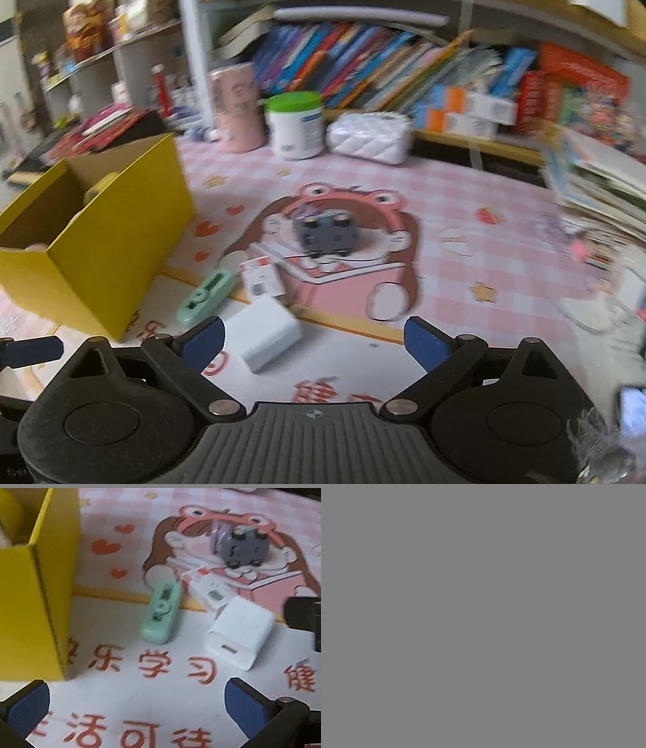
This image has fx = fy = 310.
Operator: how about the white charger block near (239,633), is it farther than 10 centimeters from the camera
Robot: yes
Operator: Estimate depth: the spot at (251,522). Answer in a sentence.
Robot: It's 43.2 centimeters away.
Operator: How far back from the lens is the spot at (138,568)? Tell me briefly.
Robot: 33.2 centimeters or so.
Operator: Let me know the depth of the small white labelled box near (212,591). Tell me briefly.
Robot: Roughly 29.2 centimeters from the viewpoint.
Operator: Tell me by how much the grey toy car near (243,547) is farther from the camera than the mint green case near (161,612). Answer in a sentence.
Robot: It's 6.8 centimeters deeper.
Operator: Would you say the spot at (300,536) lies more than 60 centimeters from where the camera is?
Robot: no
